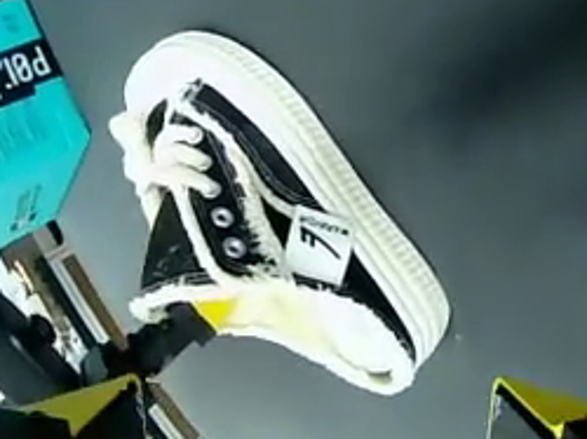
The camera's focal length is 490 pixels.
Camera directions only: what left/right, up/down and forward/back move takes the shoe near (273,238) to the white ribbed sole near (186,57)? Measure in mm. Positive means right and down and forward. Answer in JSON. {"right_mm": -55, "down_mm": -104, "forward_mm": 33}
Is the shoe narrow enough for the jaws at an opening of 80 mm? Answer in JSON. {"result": false}
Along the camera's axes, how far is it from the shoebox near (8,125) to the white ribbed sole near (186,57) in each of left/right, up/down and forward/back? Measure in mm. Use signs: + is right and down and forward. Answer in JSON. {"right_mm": 251, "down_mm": -6, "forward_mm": -175}
